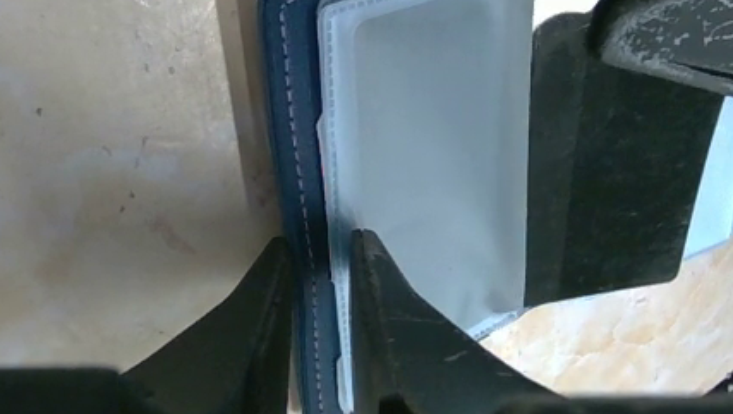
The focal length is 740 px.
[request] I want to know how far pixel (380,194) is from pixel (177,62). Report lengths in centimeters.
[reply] 5.2 centimetres
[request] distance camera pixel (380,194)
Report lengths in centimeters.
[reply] 15.5 centimetres
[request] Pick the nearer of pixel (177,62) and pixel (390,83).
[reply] Pixel (177,62)
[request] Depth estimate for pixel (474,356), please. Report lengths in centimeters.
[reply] 8.8 centimetres
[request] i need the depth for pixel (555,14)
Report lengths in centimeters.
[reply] 16.4 centimetres
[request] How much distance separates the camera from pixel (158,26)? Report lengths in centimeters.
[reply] 12.0 centimetres
